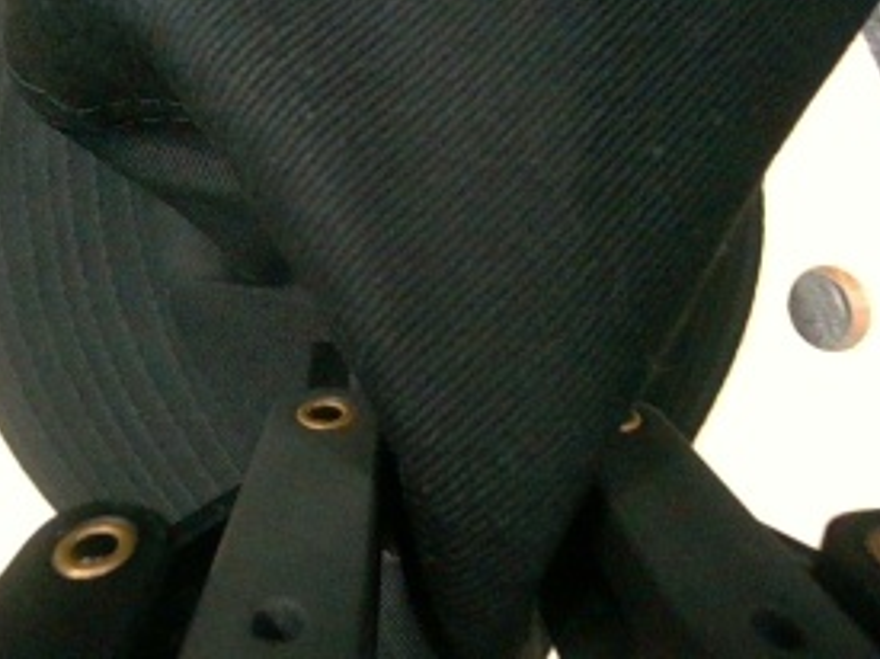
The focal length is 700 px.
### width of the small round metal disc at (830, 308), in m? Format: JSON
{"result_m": 0.045}

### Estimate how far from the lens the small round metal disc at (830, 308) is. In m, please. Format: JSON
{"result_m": 0.386}

